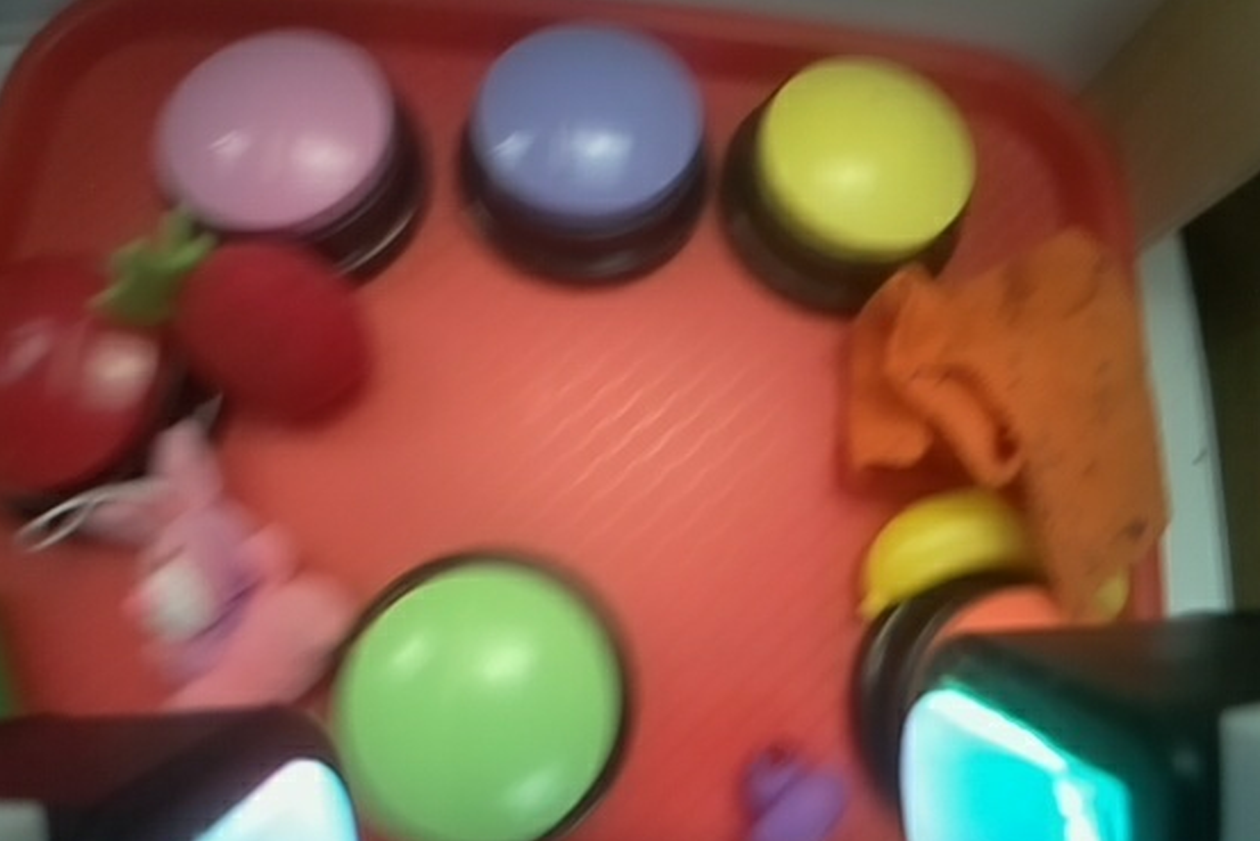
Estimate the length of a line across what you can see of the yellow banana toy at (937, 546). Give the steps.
True span ≈ 2.5 cm
Endpoints: (925, 501), (947, 579)
Span in pixels = √((947 − 925)² + (579 − 501)²) = 81 px
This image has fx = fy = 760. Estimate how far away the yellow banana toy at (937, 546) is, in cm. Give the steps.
Distance from the camera = focal length × true span / span in pixels = 760 × 2.5 / 81 = 23.5 cm
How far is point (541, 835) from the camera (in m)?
0.200
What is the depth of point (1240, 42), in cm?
21.9
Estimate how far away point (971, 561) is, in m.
0.227
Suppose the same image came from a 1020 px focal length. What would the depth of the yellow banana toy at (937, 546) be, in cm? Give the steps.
Distance from the camera = focal length × true span / span in pixels = 1020 × 2.5 / 81 = 31.5 cm
